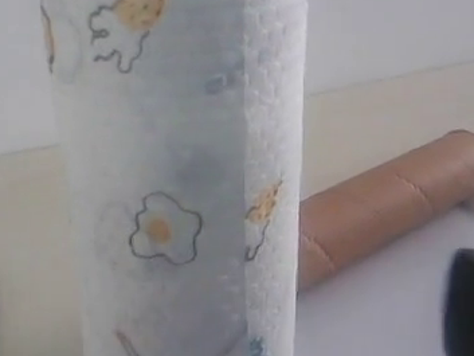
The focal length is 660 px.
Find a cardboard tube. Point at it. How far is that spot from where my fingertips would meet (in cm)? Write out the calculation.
Where the fingertips would meet: pixel (229, 330), depth ≈ 12.0 cm
Cardboard tube: pixel (361, 214), depth ≈ 43.9 cm
Forward = object depth − fingertip depth = 43.9 − 12.0 = 31.9 cm
Right of the fingertips ≈ 9.2 cm
Down from the fingertips ≈ 0.8 cm
Total distance = √(forward² + right² + down²) = √(31.9² + 9.2² + 0.8²) = 33.2 cm
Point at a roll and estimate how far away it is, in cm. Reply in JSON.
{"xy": [173, 22], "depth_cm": 16.7}
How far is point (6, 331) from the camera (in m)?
0.401
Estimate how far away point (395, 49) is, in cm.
73.3
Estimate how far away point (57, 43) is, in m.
0.184
